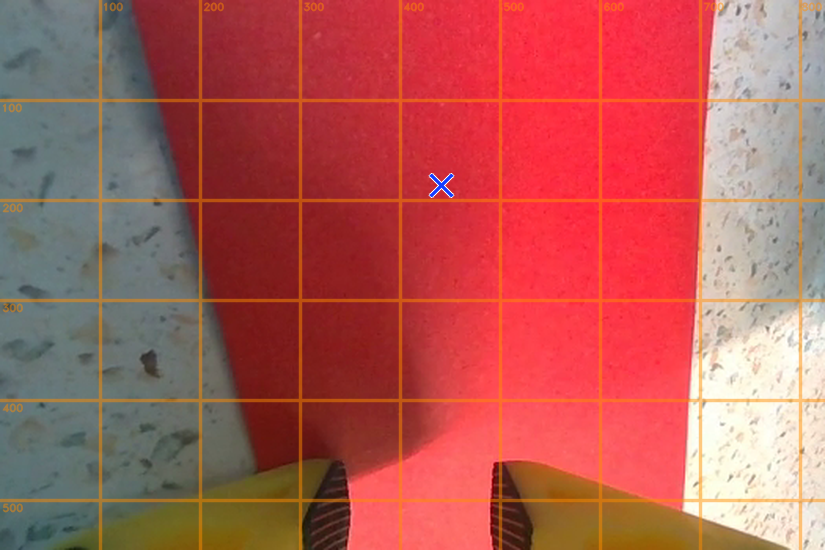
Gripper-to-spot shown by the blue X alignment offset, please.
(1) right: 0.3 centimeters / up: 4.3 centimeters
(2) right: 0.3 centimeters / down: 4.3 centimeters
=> 1
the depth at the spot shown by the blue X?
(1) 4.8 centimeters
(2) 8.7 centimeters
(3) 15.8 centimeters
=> 2
